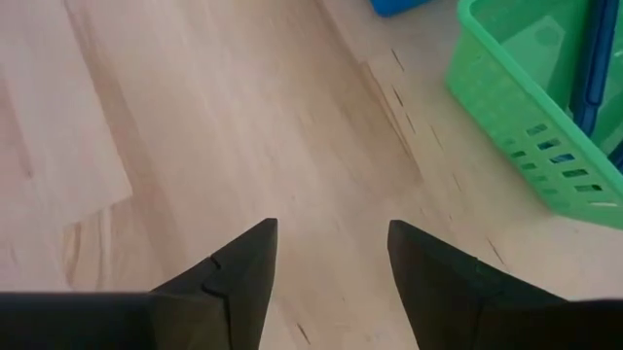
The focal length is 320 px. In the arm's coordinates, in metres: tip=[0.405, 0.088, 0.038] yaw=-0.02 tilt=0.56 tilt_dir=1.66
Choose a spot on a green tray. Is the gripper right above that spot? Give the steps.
Green tray: pixel (509, 78)
Where the gripper would land: (337, 234)
Error right in the image ≈ 0.061 m
Error up in the image ≈ 0.053 m
Image right, in the arm's axes = (cos(yaw), sin(yaw)) = (cos(-0.02), sin(-0.02)) = (1.000, -0.020)
Image up, in the arm's axes = (-sin(yaw), cos(yaw)) = (0.020, 1.000)
Move = error right * image right + error up * image up = 0.061 * (1.000, -0.020) + 0.053 * (0.020, 1.000) = (0.062, 0.052) m
Goal = tip + move = (0.405, 0.088) + (0.062, 0.052) = (0.467, 0.140) m
Distance to move = sqrt(0.062^2 + 0.052^2) = 0.081 m
Lined up (within 0.02 m)? 0.081 >= 0.02, so no
